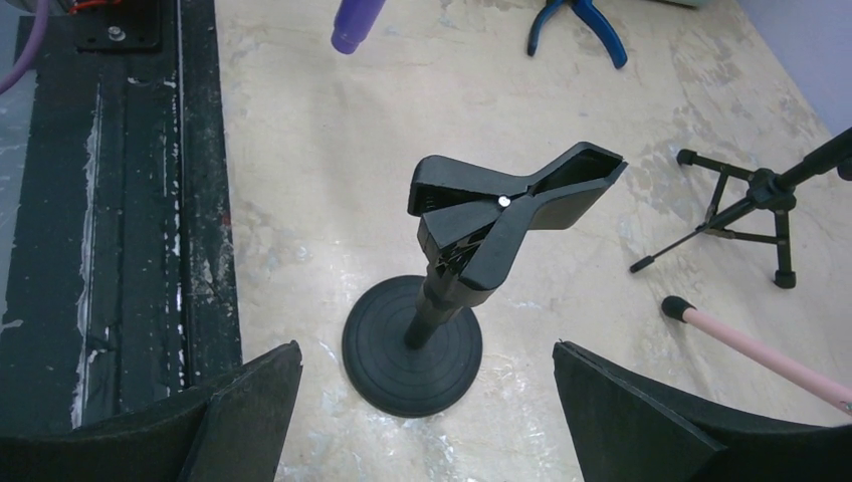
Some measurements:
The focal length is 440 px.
Question: How much farther forward along the approach axis is the pink rack leg than the fingertips?
[A] 1.4 inches
[B] 2.2 inches
Answer: B

Question: Say the depth of the round-base mic stand at x=412, y=335.
[A] 12.2 inches
[B] 2.9 inches
[C] 5.9 inches
Answer: A

Question: How far are the gripper fingertips from the black stand at x=771, y=196?
[A] 14.0 inches
[B] 24.3 inches
Answer: A

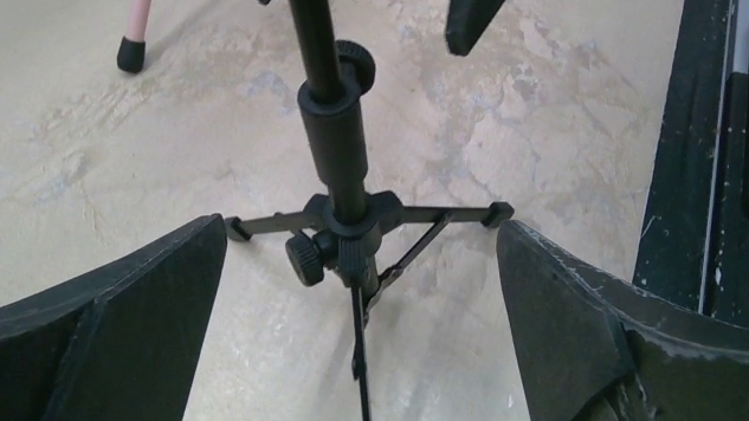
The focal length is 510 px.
Question: How much farther forward along the approach axis is the tripod than the fingertips?
[A] 0.3 inches
[B] 1.2 inches
[C] 2.5 inches
[D] 0.6 inches
Answer: B

